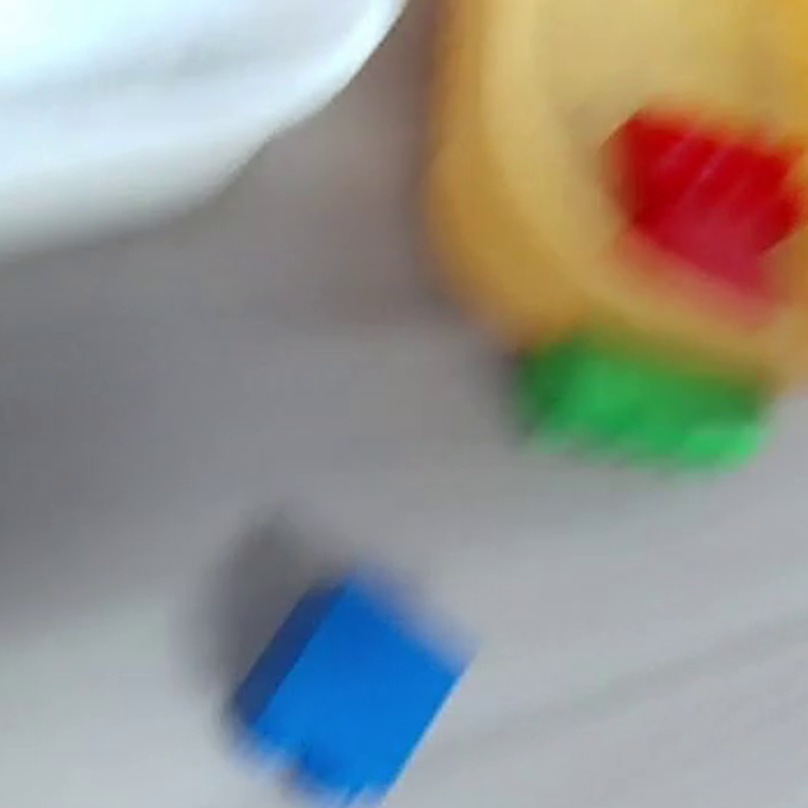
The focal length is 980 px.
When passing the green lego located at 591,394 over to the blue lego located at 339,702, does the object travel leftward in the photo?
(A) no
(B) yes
(B)

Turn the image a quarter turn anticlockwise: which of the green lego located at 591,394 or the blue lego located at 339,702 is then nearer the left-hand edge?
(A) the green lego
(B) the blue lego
(A)

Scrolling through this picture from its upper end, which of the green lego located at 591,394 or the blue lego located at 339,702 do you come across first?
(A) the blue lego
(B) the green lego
(B)

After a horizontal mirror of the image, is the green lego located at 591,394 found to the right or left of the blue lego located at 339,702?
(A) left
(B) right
(A)

